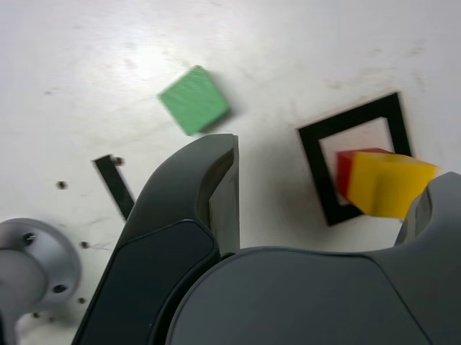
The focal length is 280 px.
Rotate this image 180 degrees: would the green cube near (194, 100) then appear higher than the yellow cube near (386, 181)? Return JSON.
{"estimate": "no"}
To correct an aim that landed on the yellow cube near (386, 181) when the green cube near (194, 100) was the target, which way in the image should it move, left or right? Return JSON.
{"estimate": "left"}
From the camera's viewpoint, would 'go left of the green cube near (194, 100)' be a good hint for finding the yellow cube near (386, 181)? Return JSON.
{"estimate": "no"}
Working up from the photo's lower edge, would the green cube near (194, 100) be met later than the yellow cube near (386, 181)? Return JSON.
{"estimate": "yes"}
